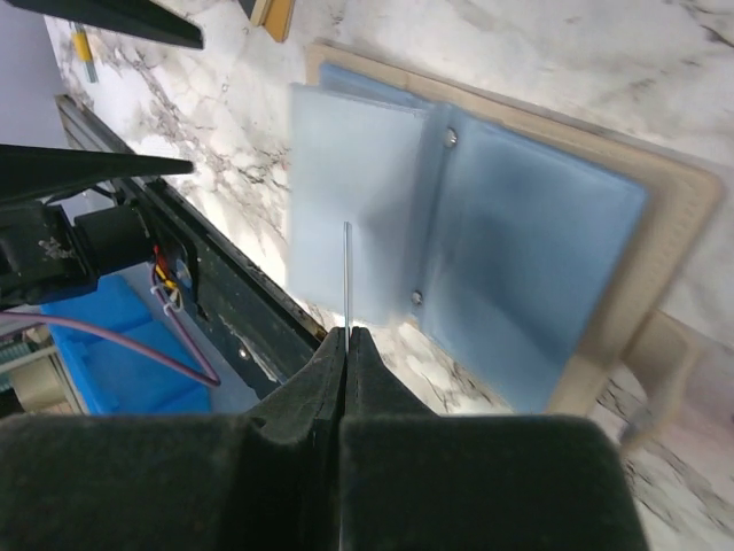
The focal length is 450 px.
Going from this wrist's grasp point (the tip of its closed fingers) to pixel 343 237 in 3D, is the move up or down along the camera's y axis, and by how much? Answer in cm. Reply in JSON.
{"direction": "up", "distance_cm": 3.6}

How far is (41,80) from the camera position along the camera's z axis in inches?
22.73

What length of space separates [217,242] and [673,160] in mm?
334

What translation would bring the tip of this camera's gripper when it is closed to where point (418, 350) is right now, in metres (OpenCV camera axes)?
(0.029, 0.015, 0.069)

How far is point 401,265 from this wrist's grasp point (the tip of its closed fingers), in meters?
0.046

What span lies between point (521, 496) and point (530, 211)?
0.116 meters

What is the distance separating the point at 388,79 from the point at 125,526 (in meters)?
0.166

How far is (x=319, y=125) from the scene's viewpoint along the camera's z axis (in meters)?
0.166

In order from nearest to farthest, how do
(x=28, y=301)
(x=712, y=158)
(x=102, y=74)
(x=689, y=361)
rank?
(x=712, y=158), (x=689, y=361), (x=28, y=301), (x=102, y=74)

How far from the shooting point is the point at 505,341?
15.8 centimetres

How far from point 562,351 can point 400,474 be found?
0.401 ft

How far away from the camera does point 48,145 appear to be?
2.052ft

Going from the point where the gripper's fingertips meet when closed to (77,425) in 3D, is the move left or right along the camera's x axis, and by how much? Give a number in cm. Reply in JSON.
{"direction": "left", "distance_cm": 1.6}

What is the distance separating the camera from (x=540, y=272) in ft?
0.450

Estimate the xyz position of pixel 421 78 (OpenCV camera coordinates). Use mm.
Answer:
(18, -69, 156)

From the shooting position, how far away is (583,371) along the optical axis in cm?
15.2

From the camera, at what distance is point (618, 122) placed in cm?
11.8

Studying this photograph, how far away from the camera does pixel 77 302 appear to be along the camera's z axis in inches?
24.04

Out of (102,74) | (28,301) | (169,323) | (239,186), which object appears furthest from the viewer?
(169,323)

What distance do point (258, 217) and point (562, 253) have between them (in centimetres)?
20.8

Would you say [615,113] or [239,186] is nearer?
[615,113]

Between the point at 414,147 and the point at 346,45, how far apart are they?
59 mm

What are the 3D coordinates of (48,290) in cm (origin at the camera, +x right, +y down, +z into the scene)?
(-28.1, 1.1, 38.9)

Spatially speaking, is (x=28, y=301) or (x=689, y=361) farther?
(x=28, y=301)

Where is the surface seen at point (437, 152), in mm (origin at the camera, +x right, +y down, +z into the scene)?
(24, -44, 157)

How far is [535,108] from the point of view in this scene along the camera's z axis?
0.133 meters
